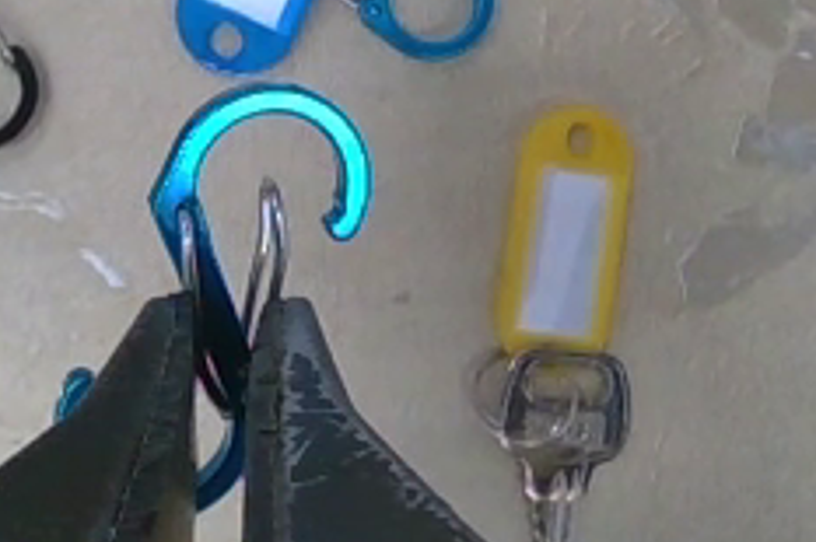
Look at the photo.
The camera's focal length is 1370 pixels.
Should the yellow-tagged key be moved right or left so that it lands in the horizontal middle of the photo?
left
Is the yellow-tagged key narrow enough to be grasped by fingers that can open only to 5.4 cm? Answer yes or no.
yes
